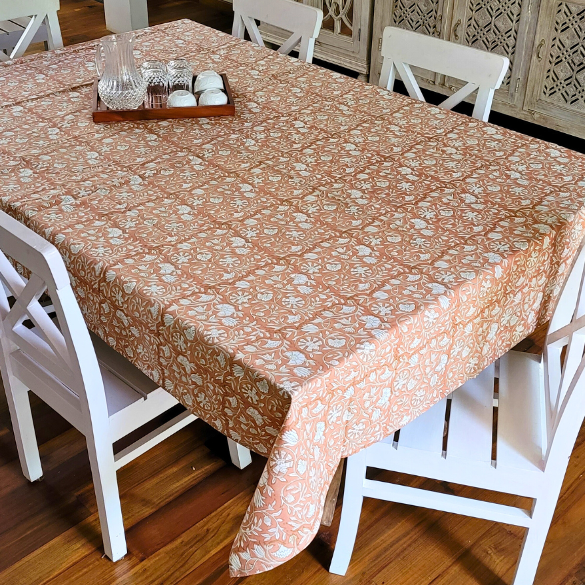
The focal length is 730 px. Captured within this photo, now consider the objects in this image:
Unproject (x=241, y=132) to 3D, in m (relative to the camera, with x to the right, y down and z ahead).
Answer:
(-0.12, -0.38, 1.74)

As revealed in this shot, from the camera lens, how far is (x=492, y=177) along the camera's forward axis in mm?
1558

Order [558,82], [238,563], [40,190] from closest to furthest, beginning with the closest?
[238,563], [40,190], [558,82]

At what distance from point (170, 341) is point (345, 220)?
44 centimetres

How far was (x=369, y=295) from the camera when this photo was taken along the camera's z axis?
3.91ft

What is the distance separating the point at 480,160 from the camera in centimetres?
163

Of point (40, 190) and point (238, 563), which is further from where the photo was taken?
point (40, 190)

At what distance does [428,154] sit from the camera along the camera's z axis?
5.44 feet

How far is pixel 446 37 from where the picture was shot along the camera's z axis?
10.7 ft

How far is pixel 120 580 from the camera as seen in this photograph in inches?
59.2

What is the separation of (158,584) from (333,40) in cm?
297

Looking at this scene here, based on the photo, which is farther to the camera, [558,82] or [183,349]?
[558,82]

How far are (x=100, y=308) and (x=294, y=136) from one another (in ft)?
2.23

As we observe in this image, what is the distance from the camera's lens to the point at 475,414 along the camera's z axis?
1397 millimetres

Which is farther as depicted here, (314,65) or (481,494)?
(314,65)

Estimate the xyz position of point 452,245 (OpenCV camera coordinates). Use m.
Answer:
(0.29, -0.08, 1.32)

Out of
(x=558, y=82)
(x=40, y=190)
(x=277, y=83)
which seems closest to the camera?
(x=40, y=190)

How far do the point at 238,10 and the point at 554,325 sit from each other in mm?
1559

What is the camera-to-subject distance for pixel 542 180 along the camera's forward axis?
5.07ft

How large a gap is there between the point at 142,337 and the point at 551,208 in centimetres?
83

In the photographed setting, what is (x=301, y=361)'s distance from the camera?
1.05m

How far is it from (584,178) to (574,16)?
5.17ft

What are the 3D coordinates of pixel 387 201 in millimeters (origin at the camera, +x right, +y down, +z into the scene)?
(192, -183, 1468)
